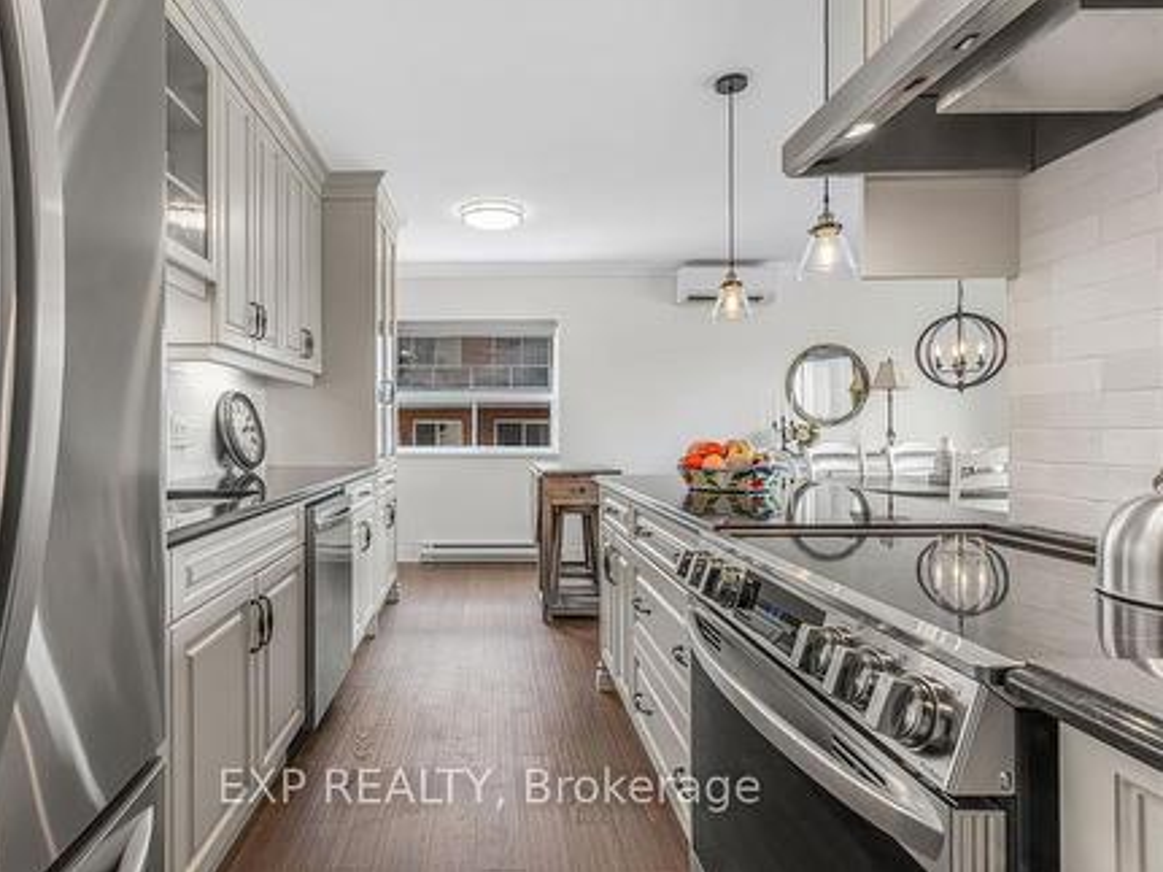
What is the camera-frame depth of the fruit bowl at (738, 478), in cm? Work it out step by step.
Opposite edges: (684, 483), (783, 476)
True span across the view ≈ 29.0 cm
Apparent span = √((783 − 684)² + (483 − 476)²) = 99 px
Focal length ≈ 740 px
Distance = focal length × true span / apparent span = 740 × 29.0 / 99 = 216.8 cm
